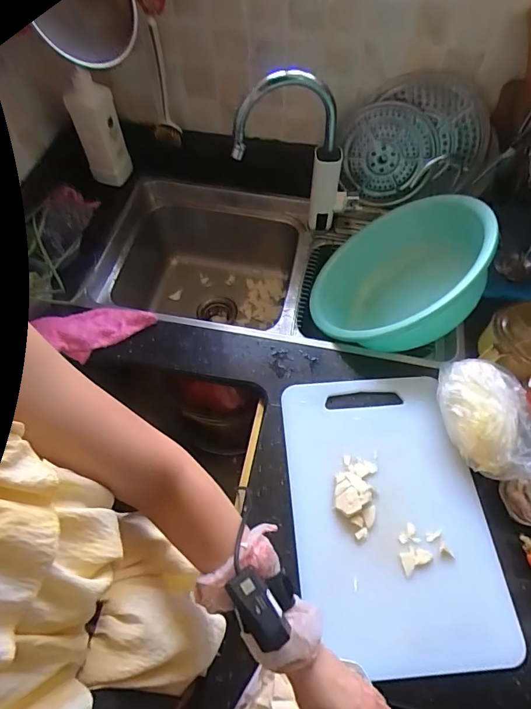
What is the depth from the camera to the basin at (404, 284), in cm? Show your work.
Edges: (322, 332), (496, 217)
Real span across the line of sight ≈ 43.2 cm
Apparent span = √((496 - 322)² + (332 - 217)²) = 209 px
Focal length ≈ 430 px
Distance = focal length · real span / apparent span = 430 · 43.2 / 209 = 88.9 cm
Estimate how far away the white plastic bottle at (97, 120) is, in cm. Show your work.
Edges: (75, 67), (122, 185)
Real span across the line of sight ≈ 29.5 cm
Apparent span = √((122 - 75)² + (185 - 67)²) = 127 px
Distance = focal length · real span / apparent span = 430 · 29.5 / 127 = 99.9 cm
